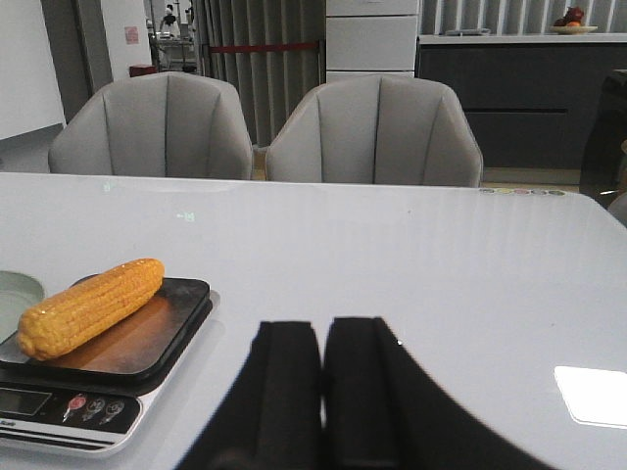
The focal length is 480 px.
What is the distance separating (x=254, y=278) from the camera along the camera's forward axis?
55.9 centimetres

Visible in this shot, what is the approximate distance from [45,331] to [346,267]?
331 millimetres

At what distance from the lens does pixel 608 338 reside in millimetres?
445

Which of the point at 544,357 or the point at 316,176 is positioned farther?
the point at 316,176

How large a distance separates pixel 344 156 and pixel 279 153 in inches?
6.39

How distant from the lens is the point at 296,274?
568 mm

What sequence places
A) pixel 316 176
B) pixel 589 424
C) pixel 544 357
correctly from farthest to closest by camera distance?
pixel 316 176, pixel 544 357, pixel 589 424

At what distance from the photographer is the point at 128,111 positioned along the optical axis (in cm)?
121.6

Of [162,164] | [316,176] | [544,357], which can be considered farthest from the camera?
[162,164]

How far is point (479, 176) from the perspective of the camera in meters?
1.000

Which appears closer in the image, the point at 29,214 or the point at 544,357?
the point at 544,357

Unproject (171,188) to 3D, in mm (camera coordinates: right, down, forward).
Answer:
(-254, -64, 886)

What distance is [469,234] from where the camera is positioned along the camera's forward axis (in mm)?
669

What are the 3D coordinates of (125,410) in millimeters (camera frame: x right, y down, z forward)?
(-127, 129, 335)

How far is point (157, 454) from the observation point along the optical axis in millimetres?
328

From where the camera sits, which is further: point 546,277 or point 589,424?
point 546,277

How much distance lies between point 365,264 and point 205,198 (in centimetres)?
35.9

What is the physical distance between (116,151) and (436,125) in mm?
781

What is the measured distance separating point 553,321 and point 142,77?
110.8 centimetres

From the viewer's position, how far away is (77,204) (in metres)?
0.814

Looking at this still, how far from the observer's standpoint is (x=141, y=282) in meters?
0.417

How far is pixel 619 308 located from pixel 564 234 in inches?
7.50

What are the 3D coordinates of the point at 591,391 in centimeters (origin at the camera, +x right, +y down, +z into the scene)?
(22.1, 13.2, 38.2)
